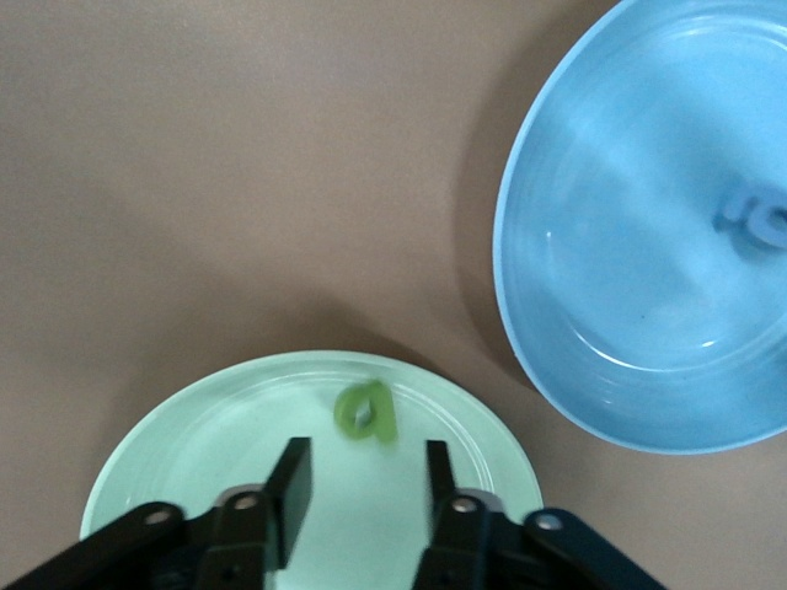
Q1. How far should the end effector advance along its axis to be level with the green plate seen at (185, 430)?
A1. 1.4 in or so.

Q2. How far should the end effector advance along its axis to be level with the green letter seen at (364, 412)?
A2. 1.9 in or so.

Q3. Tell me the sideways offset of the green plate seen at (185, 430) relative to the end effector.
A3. Approximately 3.1 in left.

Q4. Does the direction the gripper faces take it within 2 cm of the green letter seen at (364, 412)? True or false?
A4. true

